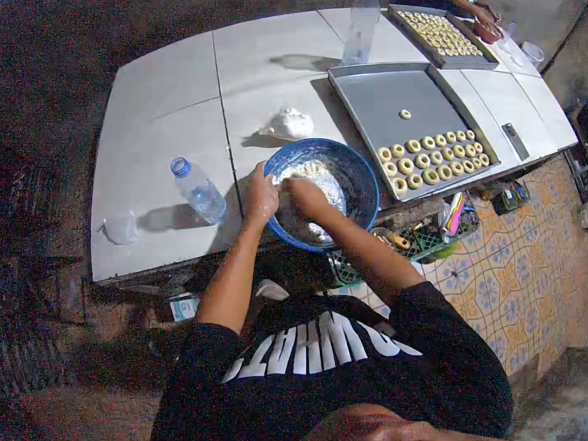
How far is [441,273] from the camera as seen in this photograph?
1.43m

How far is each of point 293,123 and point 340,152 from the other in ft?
0.45

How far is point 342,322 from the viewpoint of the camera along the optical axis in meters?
0.36

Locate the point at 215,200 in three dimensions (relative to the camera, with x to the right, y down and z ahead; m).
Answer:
(-0.182, -0.046, 0.560)

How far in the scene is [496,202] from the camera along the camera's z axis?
1.49m

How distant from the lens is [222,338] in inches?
15.42

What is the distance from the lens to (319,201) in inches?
19.99

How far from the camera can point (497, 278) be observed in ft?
4.54

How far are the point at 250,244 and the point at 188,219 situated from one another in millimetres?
211

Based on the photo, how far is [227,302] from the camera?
0.42 meters

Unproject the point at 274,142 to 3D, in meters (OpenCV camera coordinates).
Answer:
(-0.050, -0.198, 0.611)

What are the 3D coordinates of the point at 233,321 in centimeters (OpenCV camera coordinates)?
(-10.8, 18.0, 41.1)

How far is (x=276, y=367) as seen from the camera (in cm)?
27.5

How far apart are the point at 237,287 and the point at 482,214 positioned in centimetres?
192.4

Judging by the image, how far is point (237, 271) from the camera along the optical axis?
1.468 ft
